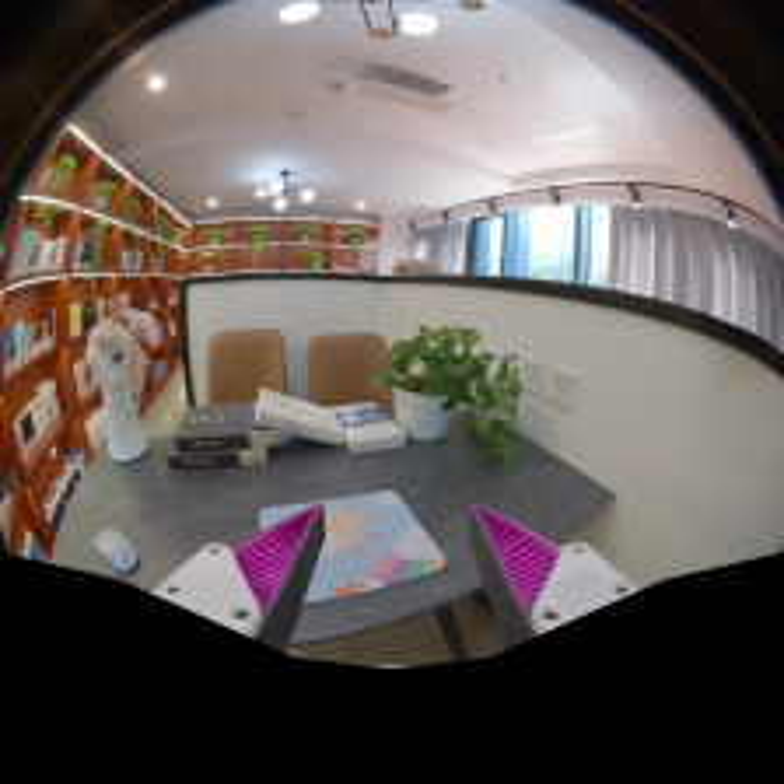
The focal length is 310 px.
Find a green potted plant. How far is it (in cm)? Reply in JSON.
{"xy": [435, 372], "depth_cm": 65.8}
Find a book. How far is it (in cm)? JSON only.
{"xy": [222, 425], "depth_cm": 60.6}
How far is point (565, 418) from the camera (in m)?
0.685
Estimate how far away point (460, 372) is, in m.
0.640
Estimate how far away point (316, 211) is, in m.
4.042
